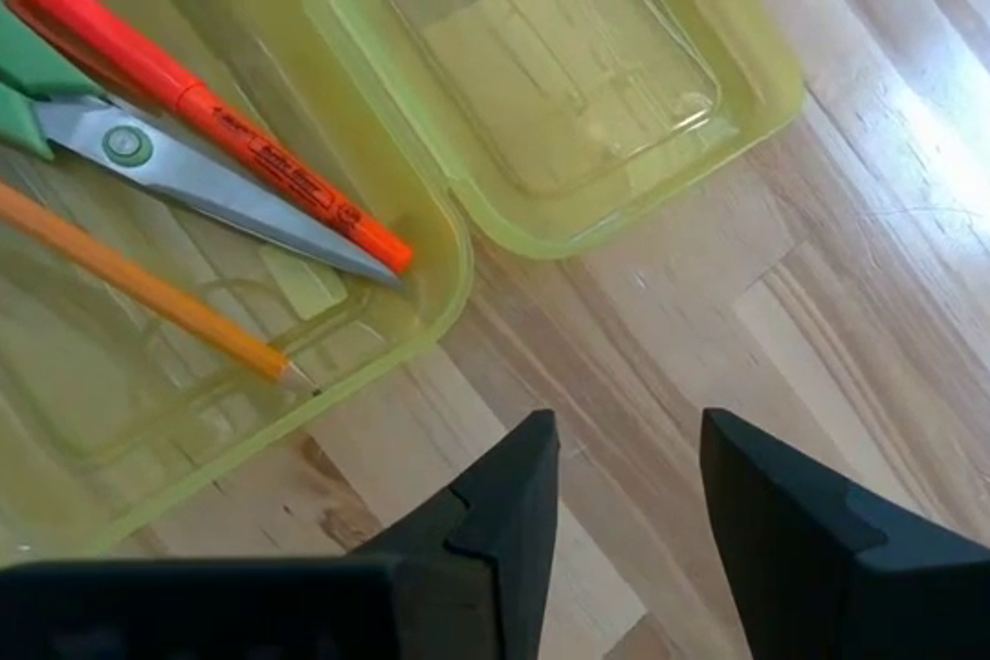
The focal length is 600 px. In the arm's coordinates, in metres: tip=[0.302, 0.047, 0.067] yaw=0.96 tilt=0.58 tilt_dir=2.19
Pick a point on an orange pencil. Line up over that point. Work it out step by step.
Orange pencil: pixel (26, 217)
Going straight down, the gripper lands at: (559, 436)
Gap right in the picture ≈ -0.142 m
Gap up in the picture ≈ 0.054 m
Picture right, in the arm's axes = (cos(yaw), sin(yaw)) = (cos(0.96), sin(0.96)) = (0.574, 0.819)
Picture up, in the arm's axes = (-sin(yaw), cos(yaw)) = (-0.819, 0.574)
Move = gap right × picture right + gap up × picture up = -0.142 × (0.574, 0.819) + 0.054 × (-0.819, 0.574) = (-0.126, -0.085) m
New position = tip + move = (0.302, 0.047) + (-0.126, -0.085) = (0.176, -0.038) m
Length of the move = √((-0.126)² + (-0.085)²) = 0.152 m
Lined up already (within 0.02 m)? 0.152 ≥ 0.02, so no
